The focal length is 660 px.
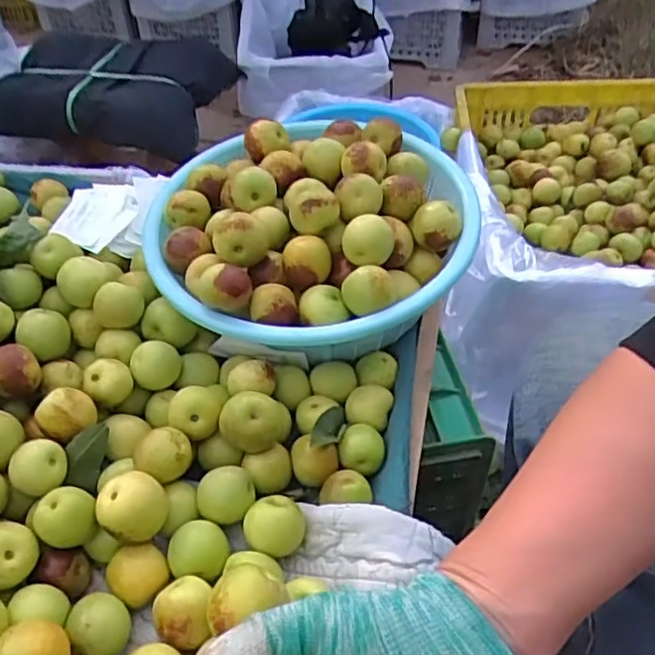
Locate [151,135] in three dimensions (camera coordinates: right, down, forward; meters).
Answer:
(-0.297, -0.324, 1.113)

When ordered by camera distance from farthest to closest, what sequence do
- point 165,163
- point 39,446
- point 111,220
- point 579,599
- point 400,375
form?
point 165,163 → point 111,220 → point 400,375 → point 39,446 → point 579,599

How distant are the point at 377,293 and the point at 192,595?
229 millimetres

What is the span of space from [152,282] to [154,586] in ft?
0.740

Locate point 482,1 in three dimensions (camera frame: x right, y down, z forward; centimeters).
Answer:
(44.5, -93.4, 189.0)

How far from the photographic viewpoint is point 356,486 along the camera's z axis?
1.421 ft

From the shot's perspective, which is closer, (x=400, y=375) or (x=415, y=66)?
(x=400, y=375)

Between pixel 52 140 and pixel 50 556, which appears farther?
pixel 52 140

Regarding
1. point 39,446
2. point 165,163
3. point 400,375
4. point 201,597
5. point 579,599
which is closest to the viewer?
point 579,599

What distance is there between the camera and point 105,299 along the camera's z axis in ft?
1.644

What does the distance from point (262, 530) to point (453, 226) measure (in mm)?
269

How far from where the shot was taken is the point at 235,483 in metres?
0.425

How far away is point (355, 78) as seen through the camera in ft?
4.096

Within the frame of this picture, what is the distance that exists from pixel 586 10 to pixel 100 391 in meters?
1.894

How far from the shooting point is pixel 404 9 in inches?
71.75

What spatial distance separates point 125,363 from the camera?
0.485 metres

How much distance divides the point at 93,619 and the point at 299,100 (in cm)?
94.2

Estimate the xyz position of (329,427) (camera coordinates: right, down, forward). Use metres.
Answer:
(0.002, 0.071, 0.469)

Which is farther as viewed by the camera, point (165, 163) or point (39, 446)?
point (165, 163)

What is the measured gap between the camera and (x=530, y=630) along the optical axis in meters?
0.279

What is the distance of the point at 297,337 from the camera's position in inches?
18.20

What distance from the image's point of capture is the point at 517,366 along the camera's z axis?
0.778 metres

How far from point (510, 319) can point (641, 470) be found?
0.474 m
